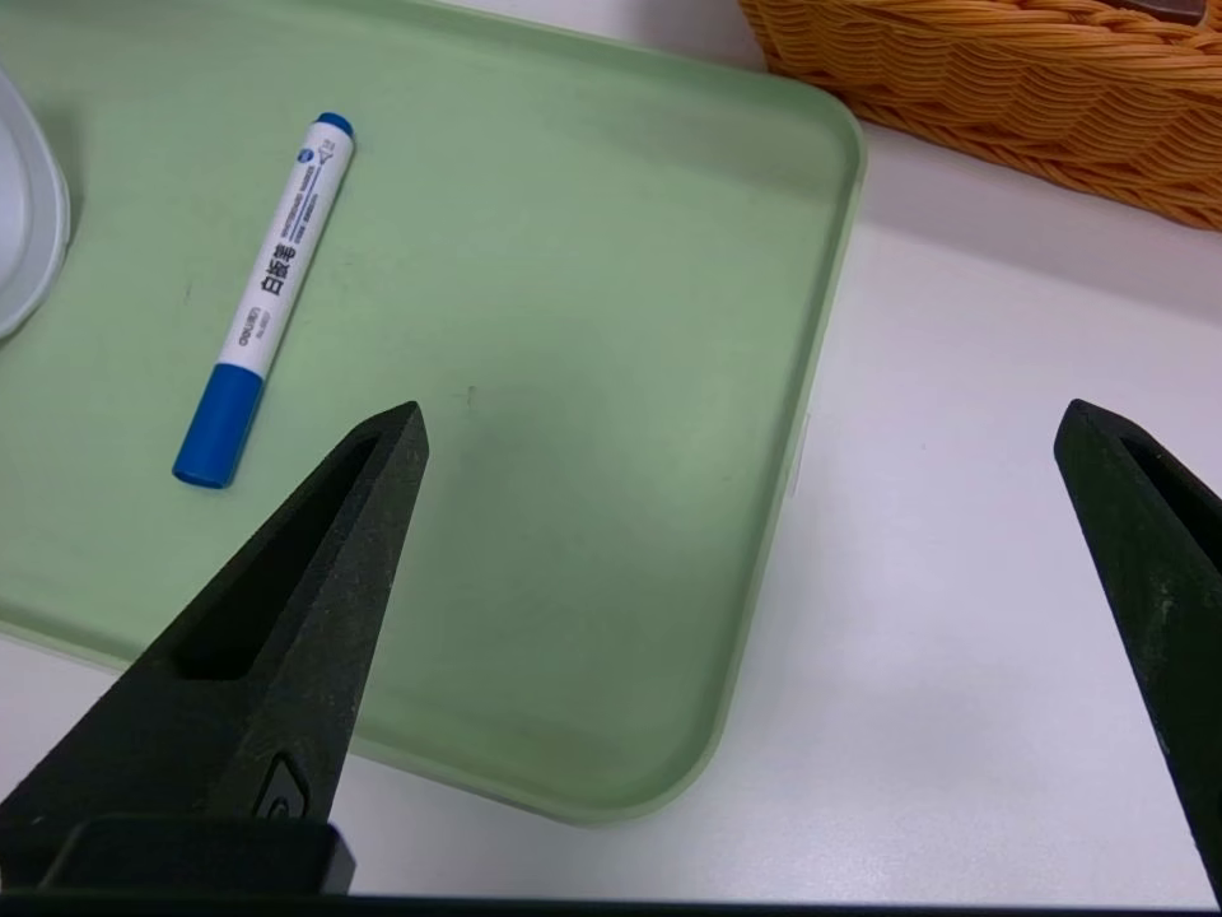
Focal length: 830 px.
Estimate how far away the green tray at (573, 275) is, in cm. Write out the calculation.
Physical size ≈ 27.0 cm
Edges: (56, 285), (784, 479)
Size in pixels = √((784 - 56)² + (479 - 285)²) = 753 px
Depth = focal length × physical size / size in pixels = 830 × 27.0 / 753 = 29.8 cm
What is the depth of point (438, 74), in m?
0.333
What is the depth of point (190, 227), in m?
0.306
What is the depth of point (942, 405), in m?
0.281
